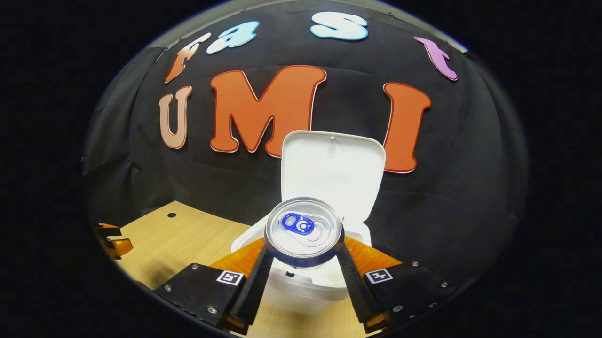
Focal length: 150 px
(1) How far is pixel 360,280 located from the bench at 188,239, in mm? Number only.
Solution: 651
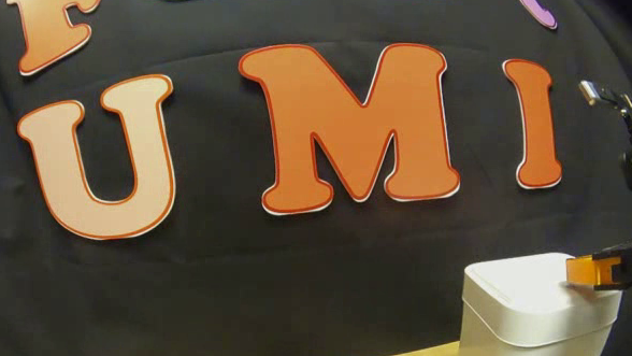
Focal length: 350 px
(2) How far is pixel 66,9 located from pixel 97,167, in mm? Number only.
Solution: 403
